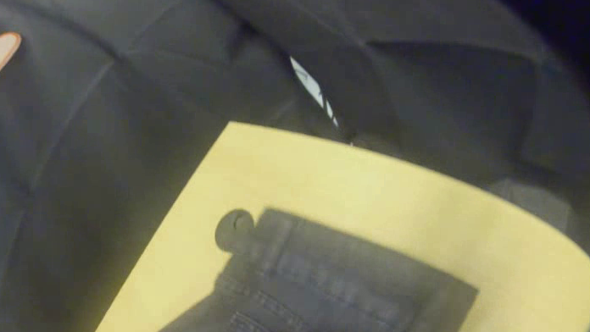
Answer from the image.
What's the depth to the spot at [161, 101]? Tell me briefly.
The spot at [161, 101] appears at a camera distance of 40.4 centimetres.
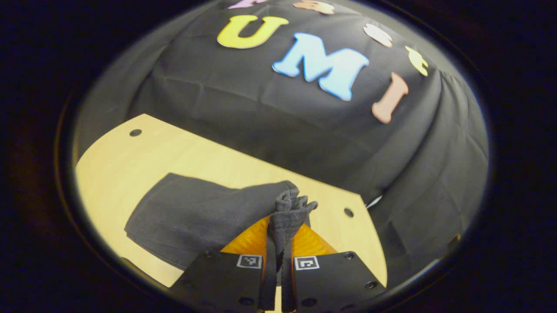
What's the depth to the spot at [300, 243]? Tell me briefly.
The spot at [300, 243] appears at a camera distance of 8.3 centimetres.
